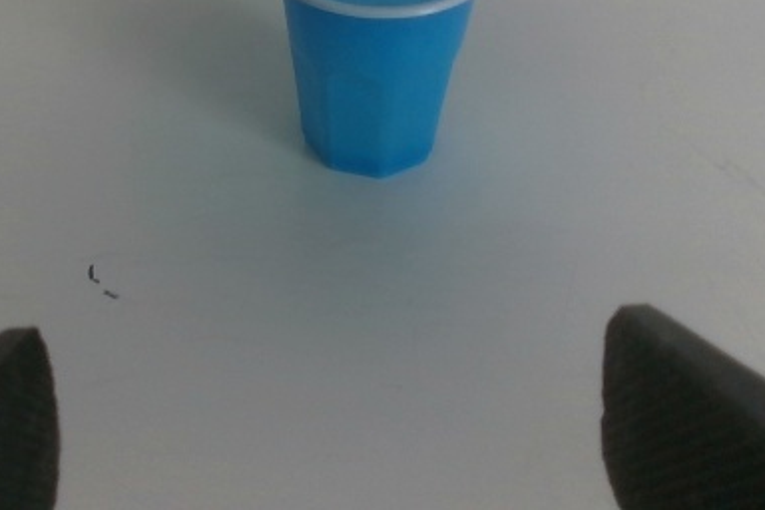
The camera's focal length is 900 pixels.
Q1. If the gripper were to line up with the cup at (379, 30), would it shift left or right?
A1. Right!

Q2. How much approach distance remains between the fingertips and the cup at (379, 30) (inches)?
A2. Around 6.4 in to go.

